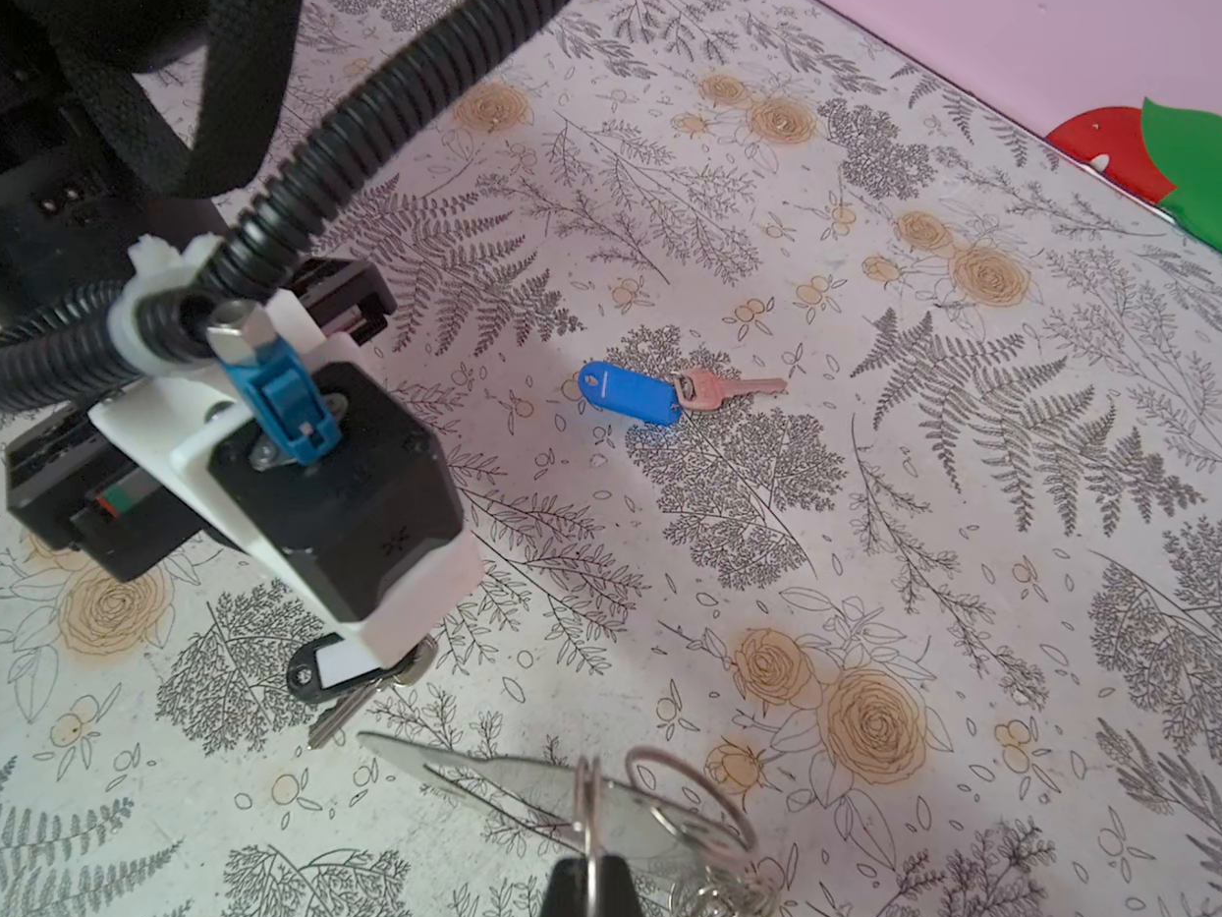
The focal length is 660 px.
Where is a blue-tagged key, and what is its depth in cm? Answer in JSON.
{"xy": [626, 392], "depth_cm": 29.1}
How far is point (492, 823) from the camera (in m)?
0.225
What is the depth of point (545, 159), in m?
0.370
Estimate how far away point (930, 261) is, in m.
0.348
